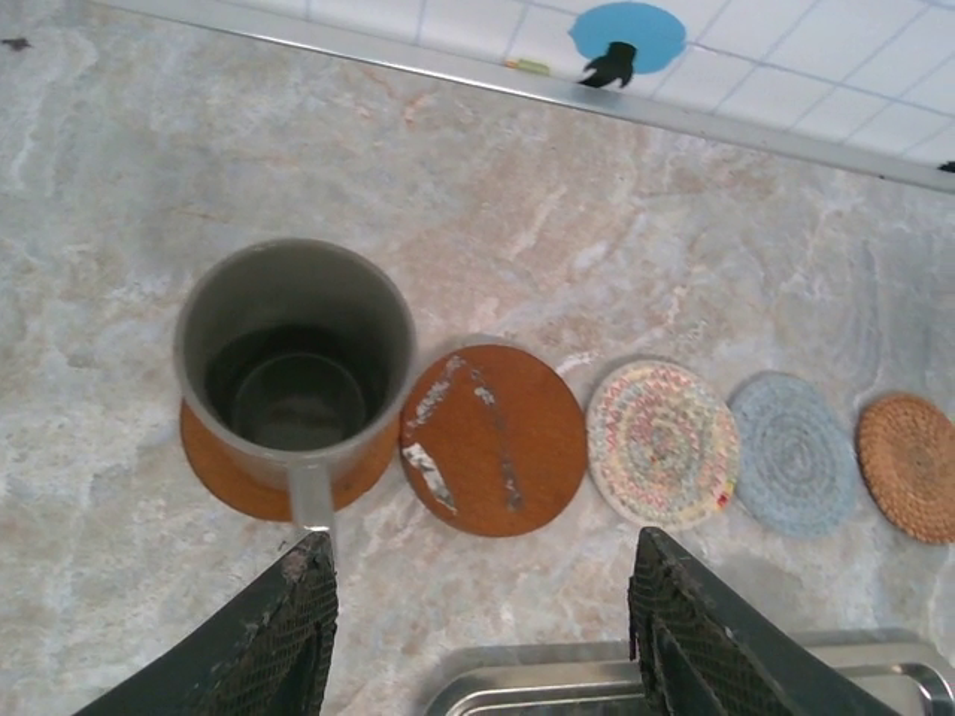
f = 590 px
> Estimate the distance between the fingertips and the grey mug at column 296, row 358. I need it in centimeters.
23.1 cm
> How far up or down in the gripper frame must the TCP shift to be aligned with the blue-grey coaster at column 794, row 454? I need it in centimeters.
down: 16.0 cm
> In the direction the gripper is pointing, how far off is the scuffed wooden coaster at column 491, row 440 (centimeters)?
20.0 cm
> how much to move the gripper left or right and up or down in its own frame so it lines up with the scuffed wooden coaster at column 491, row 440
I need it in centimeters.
right: 0.7 cm / down: 11.7 cm
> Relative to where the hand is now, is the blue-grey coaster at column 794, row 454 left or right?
right
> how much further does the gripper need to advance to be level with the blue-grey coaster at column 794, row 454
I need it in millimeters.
246 mm
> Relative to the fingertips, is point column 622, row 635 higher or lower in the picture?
lower
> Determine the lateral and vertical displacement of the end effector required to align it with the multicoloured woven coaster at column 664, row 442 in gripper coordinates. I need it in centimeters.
right: 11.5 cm / down: 13.8 cm
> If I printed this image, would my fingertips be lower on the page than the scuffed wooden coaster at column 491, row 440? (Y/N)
Y
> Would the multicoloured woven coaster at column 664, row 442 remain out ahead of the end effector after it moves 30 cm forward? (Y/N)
N
